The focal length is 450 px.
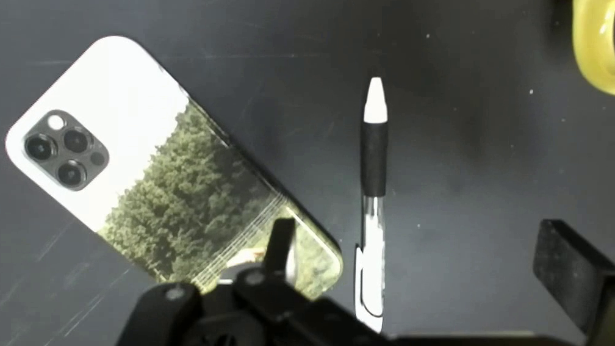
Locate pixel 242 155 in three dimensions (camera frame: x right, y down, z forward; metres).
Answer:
(-0.029, -0.008, 0.203)

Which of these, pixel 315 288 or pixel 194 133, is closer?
pixel 194 133

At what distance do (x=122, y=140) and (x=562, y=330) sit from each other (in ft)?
0.819

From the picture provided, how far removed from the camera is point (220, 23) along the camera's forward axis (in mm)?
192

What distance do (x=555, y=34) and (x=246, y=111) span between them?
143 mm

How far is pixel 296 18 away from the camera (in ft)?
0.629

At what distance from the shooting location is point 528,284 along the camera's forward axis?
233 millimetres

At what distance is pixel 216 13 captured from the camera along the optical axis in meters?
0.191

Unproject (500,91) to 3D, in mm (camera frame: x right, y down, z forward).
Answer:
(89, -38, 202)

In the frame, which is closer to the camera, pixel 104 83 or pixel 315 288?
pixel 104 83

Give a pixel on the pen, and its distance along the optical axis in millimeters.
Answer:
(374, 162), 203 millimeters

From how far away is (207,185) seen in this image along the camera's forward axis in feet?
0.668

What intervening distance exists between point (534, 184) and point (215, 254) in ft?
0.524

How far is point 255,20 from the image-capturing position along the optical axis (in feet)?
0.629

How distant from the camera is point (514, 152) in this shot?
0.692 feet

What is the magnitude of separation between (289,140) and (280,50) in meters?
0.040

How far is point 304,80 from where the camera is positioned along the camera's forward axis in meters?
0.199

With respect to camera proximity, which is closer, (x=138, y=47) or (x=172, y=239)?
(x=138, y=47)
